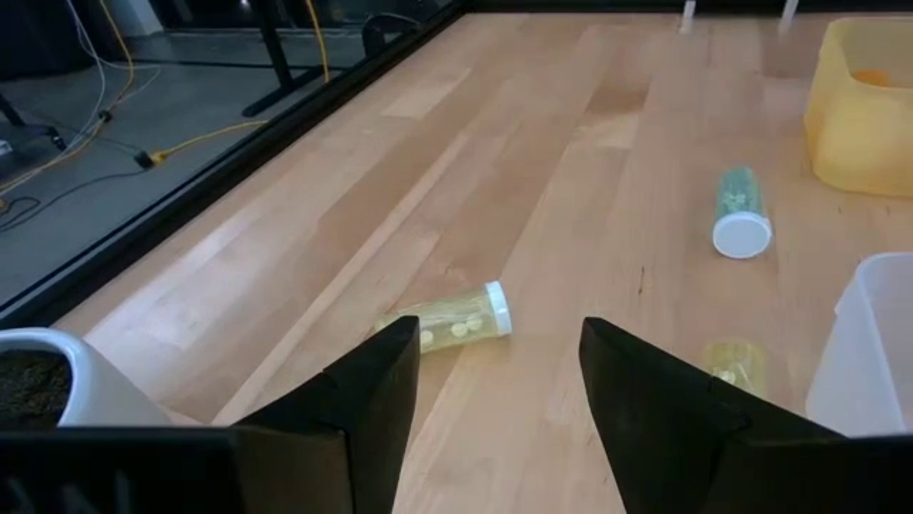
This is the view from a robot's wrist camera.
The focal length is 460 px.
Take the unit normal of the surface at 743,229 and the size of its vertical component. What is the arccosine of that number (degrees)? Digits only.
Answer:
77
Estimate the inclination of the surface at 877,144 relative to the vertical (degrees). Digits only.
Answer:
8
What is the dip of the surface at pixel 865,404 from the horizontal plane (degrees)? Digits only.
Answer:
87
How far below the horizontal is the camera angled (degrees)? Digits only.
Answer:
41
